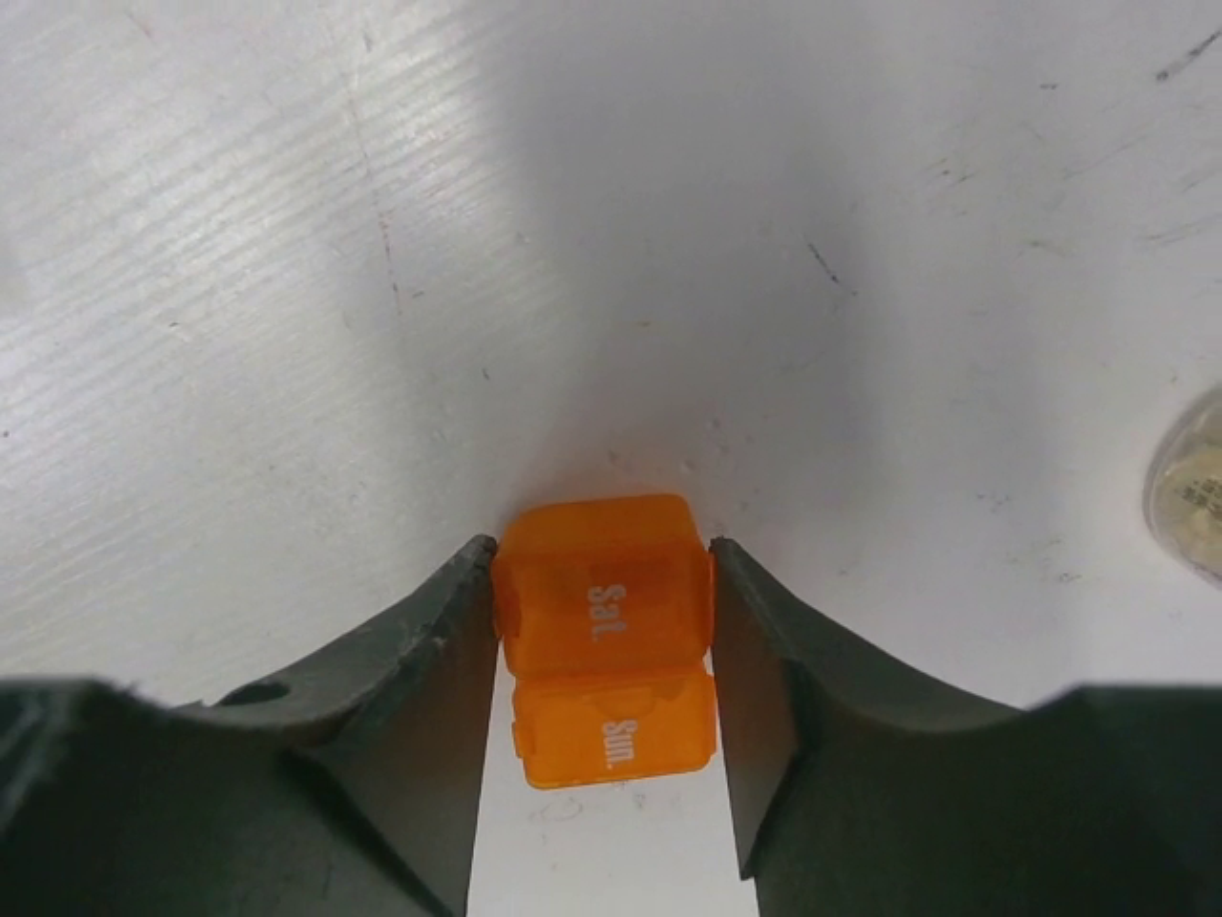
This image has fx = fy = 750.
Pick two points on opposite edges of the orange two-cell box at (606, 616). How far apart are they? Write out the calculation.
True span ≈ 5.3 cm
Endpoints: (594, 501), (623, 778)
Span in the image = sqrt((623 - 594)^2 + (778 - 501)^2) = 279 px
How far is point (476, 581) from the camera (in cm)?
11.8
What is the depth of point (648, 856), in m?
0.200
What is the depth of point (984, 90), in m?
0.125
